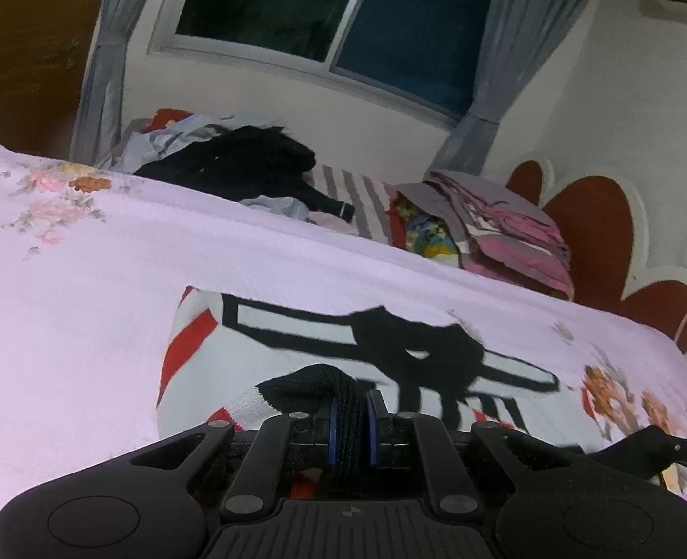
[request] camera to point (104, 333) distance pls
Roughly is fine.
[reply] Approximately 0.24 metres.
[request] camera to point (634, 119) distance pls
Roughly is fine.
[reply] Approximately 1.14 metres.
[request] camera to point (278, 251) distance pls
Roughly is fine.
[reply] Approximately 0.42 metres.
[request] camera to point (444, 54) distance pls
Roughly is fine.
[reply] Approximately 1.59 metres.
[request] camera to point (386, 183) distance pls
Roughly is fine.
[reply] Approximately 1.81 metres.
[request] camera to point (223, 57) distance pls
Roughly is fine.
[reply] Approximately 1.45 metres.
